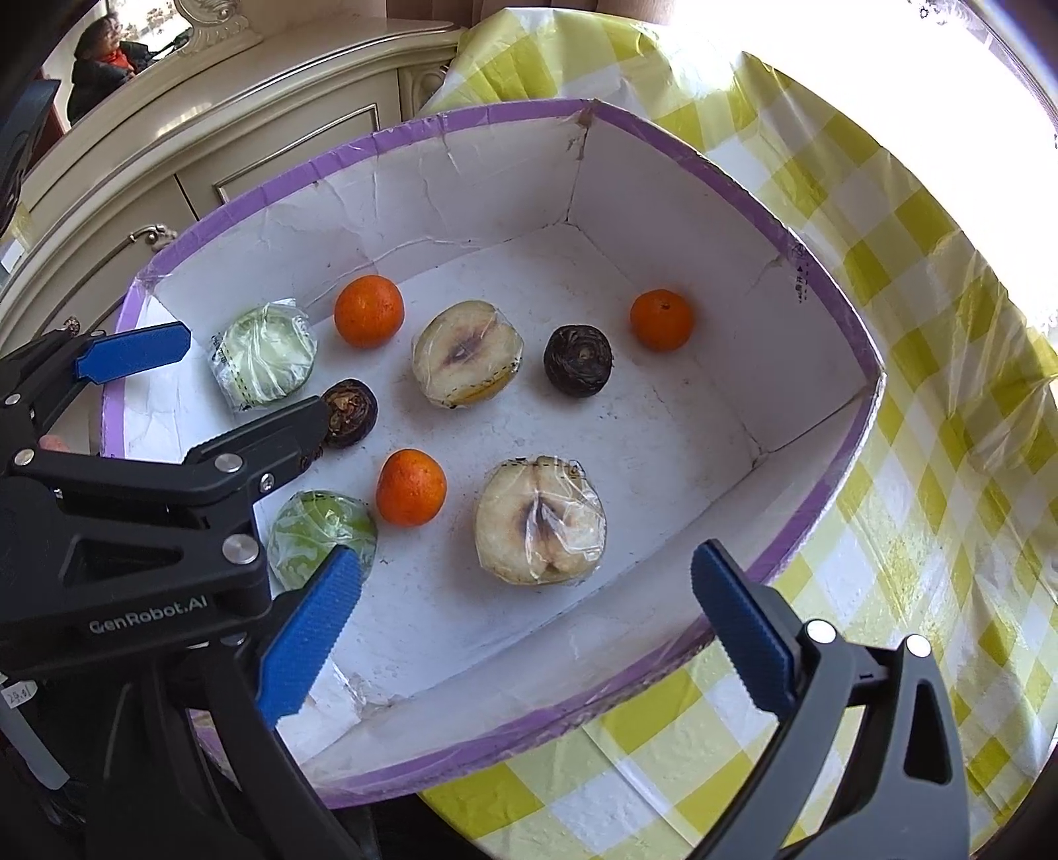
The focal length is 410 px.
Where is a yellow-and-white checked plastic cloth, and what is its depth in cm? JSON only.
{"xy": [619, 774], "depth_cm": 16.7}
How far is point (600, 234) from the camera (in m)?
0.281
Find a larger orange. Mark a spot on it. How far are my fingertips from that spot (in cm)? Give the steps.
Where the fingertips would meet: pixel (530, 548), depth ≈ 12.9 cm
Larger orange: pixel (413, 485), depth ≈ 18.4 cm
Forward = object depth − fingertip depth = 18.4 − 12.9 = 5.5 cm
Right of the fingertips ≈ -5.4 cm
Down from the fingertips ≈ -1.4 cm
Distance = √(forward² + right² + down²) = √(5.5² + (-5.4)² + (-1.4)²) = 7.8 cm
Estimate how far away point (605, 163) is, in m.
0.230
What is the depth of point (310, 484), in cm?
21.3
